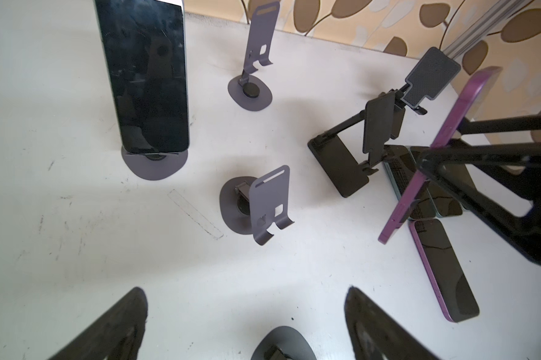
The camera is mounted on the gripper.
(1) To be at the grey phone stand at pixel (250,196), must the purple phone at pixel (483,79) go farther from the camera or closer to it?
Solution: farther
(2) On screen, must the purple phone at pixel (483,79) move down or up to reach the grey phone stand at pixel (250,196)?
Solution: down
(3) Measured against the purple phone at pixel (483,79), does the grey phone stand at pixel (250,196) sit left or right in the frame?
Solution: left
